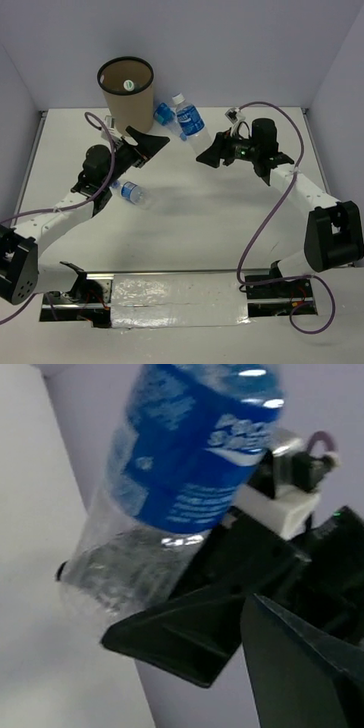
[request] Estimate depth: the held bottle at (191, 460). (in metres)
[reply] 0.191 m
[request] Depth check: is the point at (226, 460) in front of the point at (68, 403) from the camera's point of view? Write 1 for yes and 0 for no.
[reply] 1
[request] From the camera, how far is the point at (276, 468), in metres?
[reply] 0.309 m
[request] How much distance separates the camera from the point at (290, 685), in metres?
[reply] 0.106 m
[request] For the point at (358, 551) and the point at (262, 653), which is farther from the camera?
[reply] The point at (358, 551)
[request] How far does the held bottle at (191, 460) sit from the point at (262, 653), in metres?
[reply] 0.090 m
